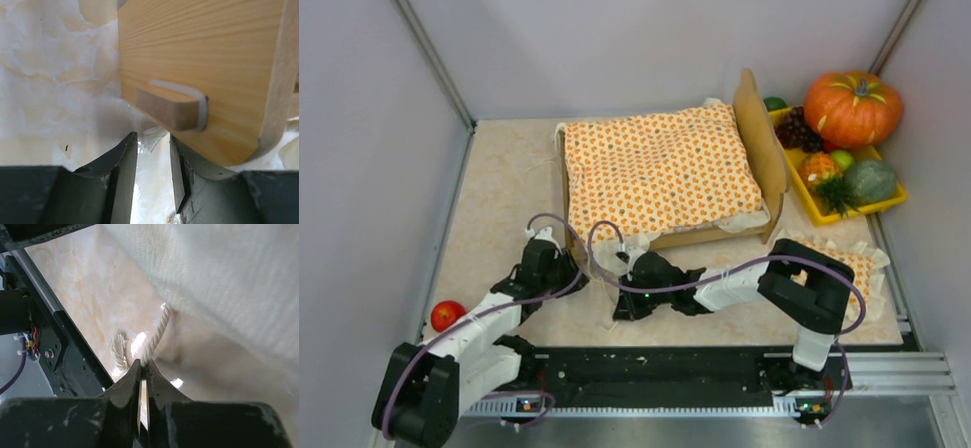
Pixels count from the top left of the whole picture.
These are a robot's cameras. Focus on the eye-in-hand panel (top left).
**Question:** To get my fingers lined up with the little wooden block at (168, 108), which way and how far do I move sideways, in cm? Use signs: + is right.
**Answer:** 0.5

